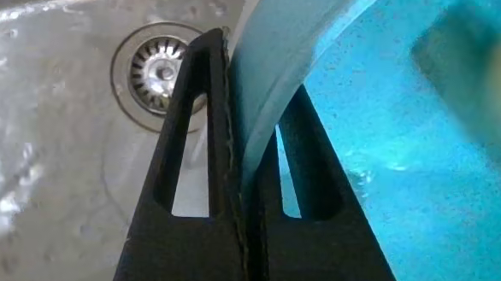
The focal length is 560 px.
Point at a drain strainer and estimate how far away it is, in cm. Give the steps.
Location: (150, 53)
Opposite edges: (128, 115), (165, 23)
Apparent size = sqrt((165 - 128)^2 + (115 - 23)^2) = 99 px
Real size: about 9.8 cm
Depth = focal length * real size / apparent size = 560 * 9.8 / 99 = 55.4 cm
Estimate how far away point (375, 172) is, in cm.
16.5
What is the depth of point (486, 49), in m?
0.153
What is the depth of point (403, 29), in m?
0.155
